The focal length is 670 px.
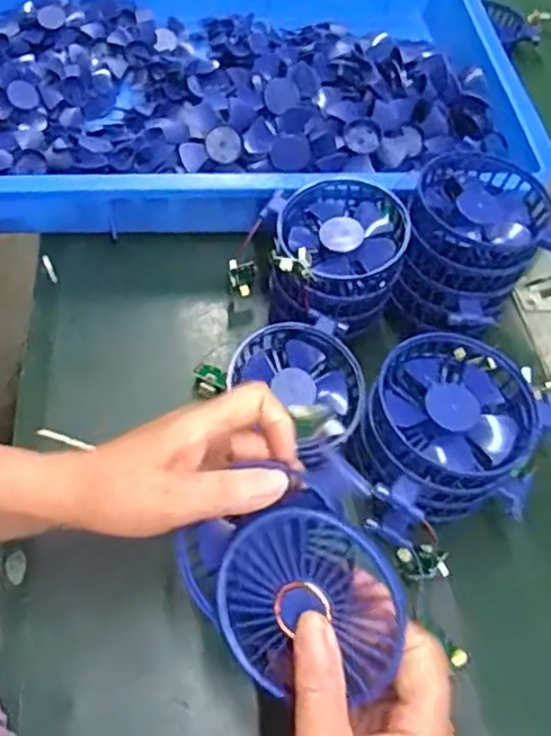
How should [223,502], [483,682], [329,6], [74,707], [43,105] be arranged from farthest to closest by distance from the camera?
1. [329,6]
2. [43,105]
3. [483,682]
4. [74,707]
5. [223,502]

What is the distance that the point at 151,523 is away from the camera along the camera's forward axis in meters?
0.351

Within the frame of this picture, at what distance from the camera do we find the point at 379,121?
570 mm

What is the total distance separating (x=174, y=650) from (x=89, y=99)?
1.657 ft

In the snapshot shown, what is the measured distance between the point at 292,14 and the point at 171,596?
2.127ft

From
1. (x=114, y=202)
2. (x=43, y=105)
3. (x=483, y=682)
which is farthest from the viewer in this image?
(x=43, y=105)

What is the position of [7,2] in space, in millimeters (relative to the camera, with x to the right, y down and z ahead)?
(-296, -405, 657)

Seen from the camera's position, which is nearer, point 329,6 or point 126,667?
point 126,667

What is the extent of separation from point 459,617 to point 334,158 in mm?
337

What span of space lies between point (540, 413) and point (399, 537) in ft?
0.374

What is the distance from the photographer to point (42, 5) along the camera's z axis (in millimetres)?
665

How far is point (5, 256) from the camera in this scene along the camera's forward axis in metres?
0.921

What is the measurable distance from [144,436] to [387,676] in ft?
0.514

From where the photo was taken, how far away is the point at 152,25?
707 mm

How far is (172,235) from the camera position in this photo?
23.02 inches

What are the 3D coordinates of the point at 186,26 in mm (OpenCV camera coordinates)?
(-102, -397, 722)

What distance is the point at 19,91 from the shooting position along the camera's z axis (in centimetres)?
58.8

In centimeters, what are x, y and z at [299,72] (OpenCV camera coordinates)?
(2.0, -25.5, 55.5)

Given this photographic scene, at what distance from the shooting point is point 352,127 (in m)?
0.559

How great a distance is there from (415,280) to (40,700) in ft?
1.171

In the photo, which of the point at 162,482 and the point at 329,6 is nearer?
the point at 162,482

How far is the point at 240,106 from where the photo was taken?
0.536 metres

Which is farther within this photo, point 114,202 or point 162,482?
point 114,202
